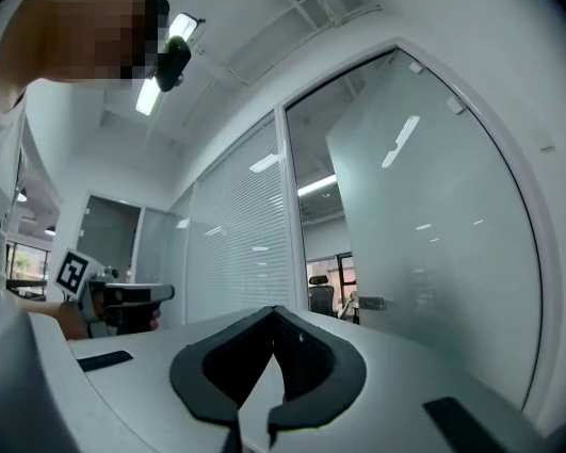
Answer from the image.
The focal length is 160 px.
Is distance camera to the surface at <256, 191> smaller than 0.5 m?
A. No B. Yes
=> A
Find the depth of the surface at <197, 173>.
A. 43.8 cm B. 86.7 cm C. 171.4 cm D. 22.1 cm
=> C
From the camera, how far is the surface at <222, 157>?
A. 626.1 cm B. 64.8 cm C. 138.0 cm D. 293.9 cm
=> C
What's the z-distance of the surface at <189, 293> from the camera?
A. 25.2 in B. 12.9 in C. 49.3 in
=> C
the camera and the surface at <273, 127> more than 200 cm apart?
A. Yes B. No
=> B
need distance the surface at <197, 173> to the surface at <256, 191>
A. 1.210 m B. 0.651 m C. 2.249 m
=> A
